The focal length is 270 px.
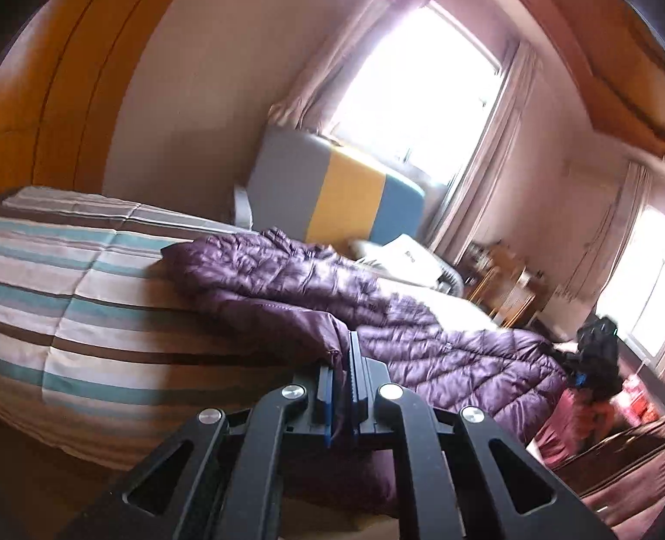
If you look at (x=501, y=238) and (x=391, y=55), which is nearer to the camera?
(x=391, y=55)

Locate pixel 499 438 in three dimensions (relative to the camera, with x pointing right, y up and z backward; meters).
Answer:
(0.047, -0.047, -0.053)

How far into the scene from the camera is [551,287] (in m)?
2.271

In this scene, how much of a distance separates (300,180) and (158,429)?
1233 millimetres

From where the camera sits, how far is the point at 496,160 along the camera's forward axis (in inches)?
63.07

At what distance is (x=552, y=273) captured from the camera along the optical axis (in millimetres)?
2282

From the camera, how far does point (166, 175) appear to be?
1.241 m

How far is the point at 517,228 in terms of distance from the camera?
7.428 feet

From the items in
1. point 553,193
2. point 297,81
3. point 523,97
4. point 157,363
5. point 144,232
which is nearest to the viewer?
point 157,363

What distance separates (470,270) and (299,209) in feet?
5.049

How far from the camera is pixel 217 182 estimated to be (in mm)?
1369

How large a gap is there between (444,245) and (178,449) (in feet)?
6.913

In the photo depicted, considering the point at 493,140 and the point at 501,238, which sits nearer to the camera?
the point at 493,140

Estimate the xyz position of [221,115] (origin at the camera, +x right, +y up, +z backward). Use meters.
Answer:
(-0.614, 0.854, -1.200)

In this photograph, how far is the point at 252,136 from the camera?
51.76 inches

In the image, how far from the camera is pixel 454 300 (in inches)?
34.54

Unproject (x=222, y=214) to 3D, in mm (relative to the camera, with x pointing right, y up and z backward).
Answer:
(-562, 282, -1259)

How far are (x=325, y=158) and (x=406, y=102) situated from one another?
845mm

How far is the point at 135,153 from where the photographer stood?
1109mm

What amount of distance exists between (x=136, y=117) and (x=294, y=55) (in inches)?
37.99

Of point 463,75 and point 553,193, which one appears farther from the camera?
point 553,193

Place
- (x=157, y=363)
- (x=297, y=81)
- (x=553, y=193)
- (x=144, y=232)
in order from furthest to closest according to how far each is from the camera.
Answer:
1. (x=553, y=193)
2. (x=297, y=81)
3. (x=144, y=232)
4. (x=157, y=363)

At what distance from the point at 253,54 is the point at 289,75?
252 millimetres
